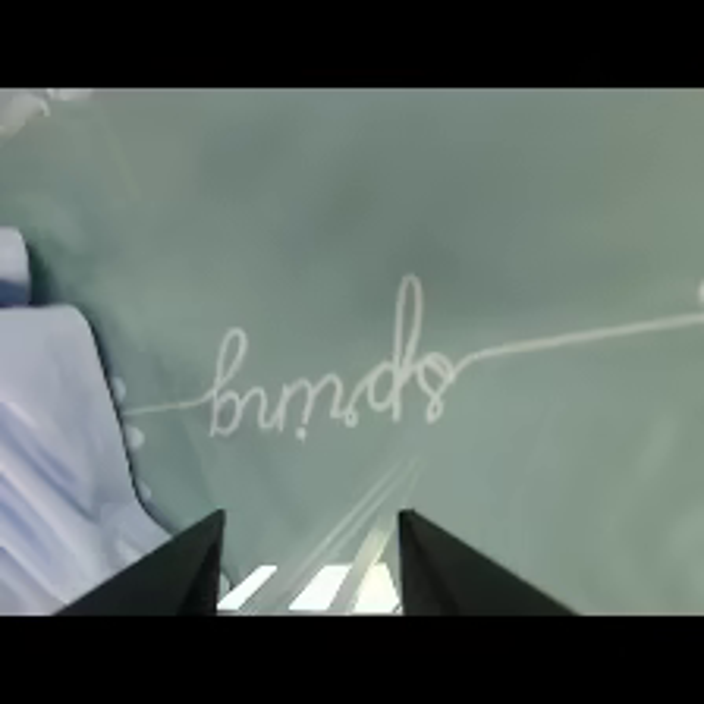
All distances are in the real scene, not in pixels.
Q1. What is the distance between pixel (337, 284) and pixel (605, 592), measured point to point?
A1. 12.9 centimetres.

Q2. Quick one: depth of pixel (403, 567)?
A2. 18.9 centimetres.

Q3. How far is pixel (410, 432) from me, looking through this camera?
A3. 23.9 centimetres.

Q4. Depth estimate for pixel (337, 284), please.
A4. 23.1 centimetres.

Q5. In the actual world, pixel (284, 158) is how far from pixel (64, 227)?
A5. 10.4 centimetres.

